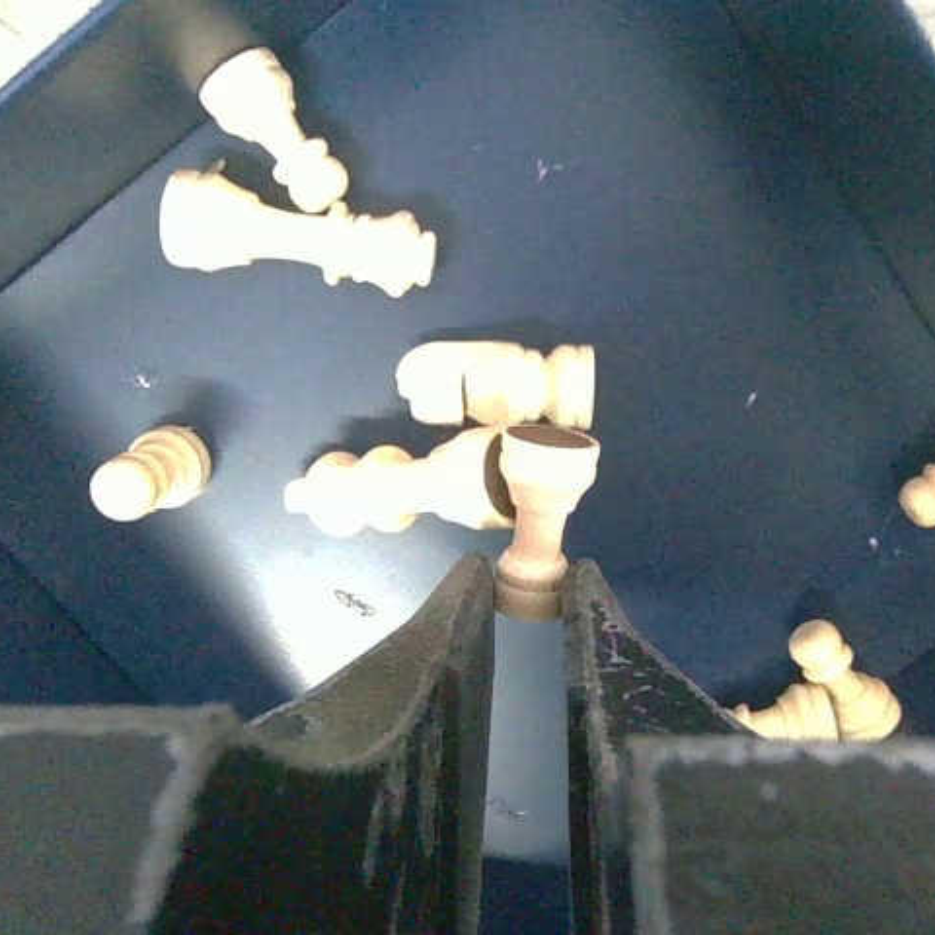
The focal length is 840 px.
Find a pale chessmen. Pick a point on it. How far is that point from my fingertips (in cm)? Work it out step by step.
Where the fingertips would meet: pixel (533, 572), depth ~ 14.9 cm
Pale chessmen: pixel (154, 476), depth ~ 15.4 cm
Forward = object depth - fingertip depth = 15.4 - 14.9 = 0.5 cm
Right of the fingertips ~ -7.0 cm
Down from the fingertips ~ -1.7 cm
Straight-line distance = sqrt(forward**2 + right**2 + down**2) = sqrt(0.5**2 + (-7.0)**2 + (-1.7)**2) = 7.2 cm
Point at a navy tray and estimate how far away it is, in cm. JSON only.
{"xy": [700, 176], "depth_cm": 16.9}
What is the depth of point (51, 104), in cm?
11.8
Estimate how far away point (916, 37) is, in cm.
11.3
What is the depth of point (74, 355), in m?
0.169
